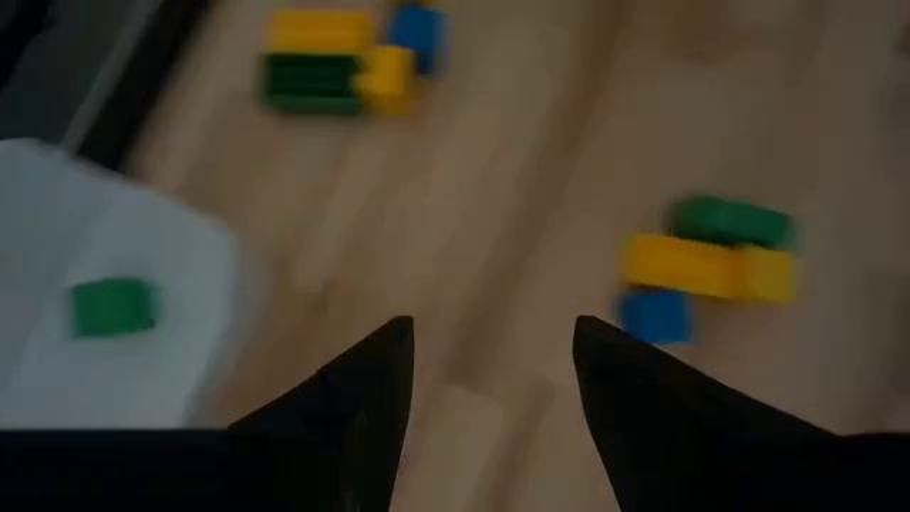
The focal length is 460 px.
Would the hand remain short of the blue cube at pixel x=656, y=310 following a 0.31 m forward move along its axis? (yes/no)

No

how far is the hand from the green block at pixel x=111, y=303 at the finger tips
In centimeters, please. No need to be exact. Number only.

25

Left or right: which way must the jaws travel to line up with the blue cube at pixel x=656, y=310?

right

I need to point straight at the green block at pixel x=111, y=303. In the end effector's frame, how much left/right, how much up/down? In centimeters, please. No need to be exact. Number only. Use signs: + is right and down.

[-20, 5]

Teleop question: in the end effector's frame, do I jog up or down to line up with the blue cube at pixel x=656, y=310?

down

